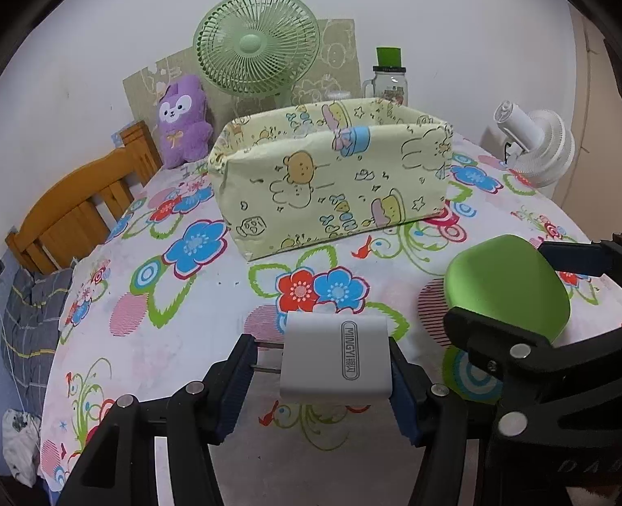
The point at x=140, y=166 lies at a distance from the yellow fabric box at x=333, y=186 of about 0.61 m.
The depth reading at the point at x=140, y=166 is 0.53 m.
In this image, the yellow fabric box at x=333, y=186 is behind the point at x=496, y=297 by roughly 0.09 m.
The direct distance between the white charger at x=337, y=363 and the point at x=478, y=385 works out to 0.10 m.
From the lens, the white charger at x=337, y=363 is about 0.09 m away.
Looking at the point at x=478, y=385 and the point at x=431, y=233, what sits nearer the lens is the point at x=478, y=385.
